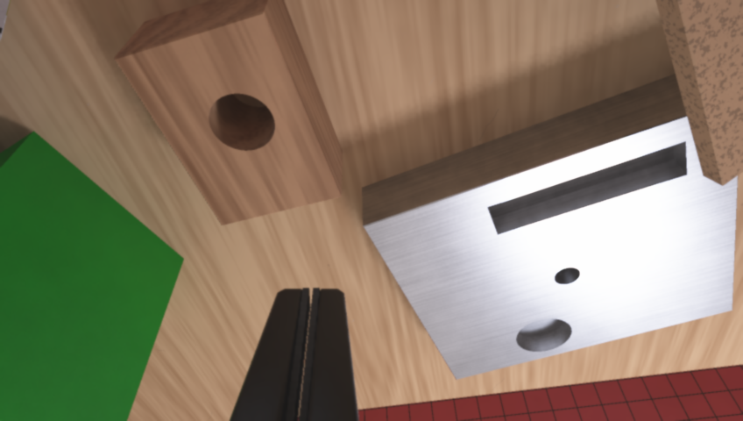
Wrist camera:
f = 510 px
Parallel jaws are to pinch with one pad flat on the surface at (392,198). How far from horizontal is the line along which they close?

0°

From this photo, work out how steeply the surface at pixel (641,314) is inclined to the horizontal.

0°

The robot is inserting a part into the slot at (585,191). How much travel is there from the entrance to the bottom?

1.2cm

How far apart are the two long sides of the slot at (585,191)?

1.9cm

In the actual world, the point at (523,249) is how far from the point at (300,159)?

11.7cm

